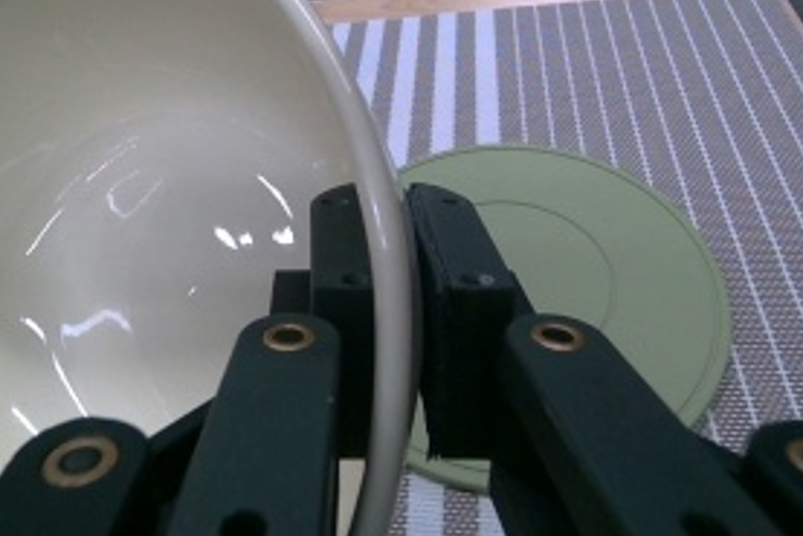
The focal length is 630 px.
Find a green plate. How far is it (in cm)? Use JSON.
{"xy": [604, 250], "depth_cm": 25.1}
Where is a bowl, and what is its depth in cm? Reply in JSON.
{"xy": [47, 120], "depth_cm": 16.7}
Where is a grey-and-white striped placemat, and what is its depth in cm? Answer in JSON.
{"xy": [671, 82], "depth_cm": 31.6}
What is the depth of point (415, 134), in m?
0.327
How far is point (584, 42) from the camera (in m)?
0.351
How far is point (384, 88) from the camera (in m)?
0.359
